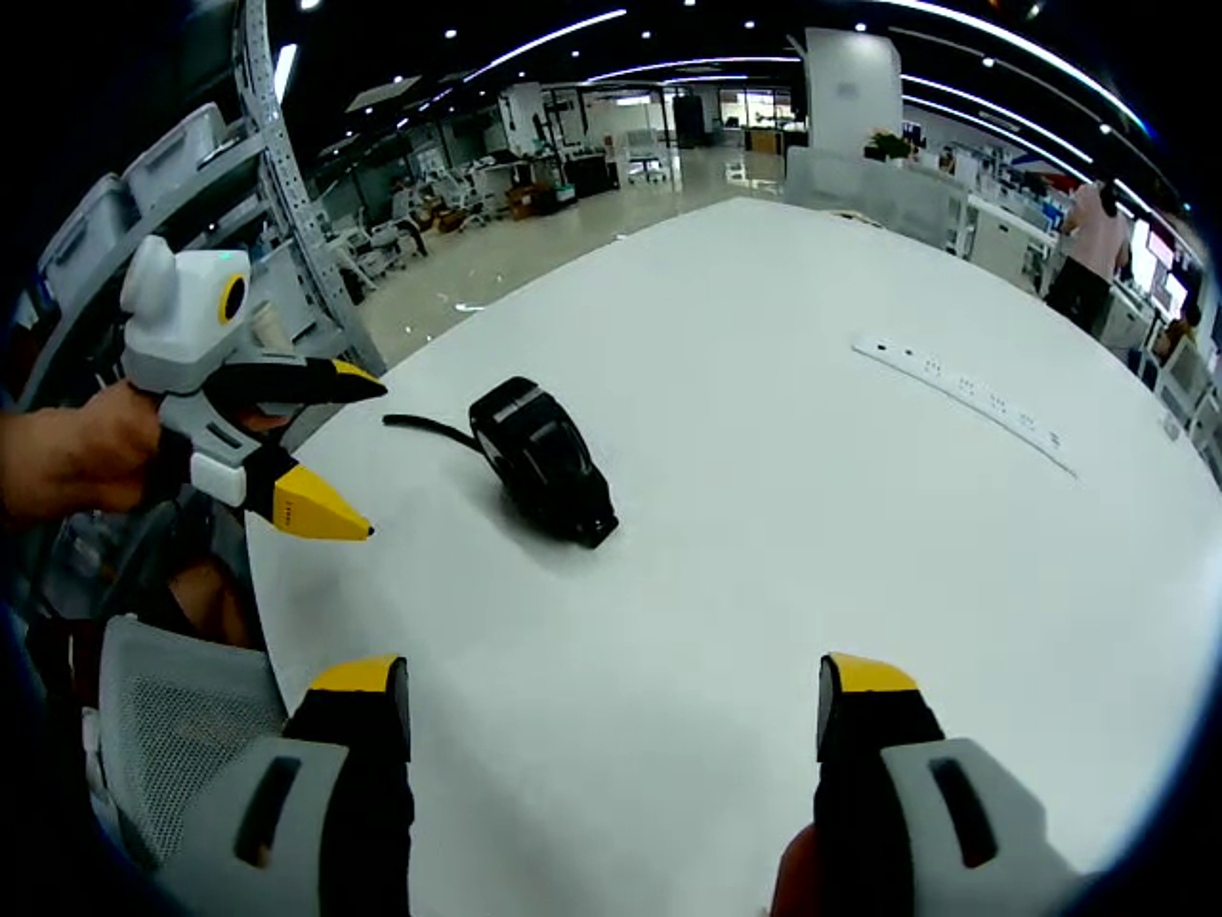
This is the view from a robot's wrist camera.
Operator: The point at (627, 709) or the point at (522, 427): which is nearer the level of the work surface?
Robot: The point at (627, 709).
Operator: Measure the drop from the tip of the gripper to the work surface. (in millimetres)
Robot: 79 mm.
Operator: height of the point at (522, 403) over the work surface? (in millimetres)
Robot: 82 mm.
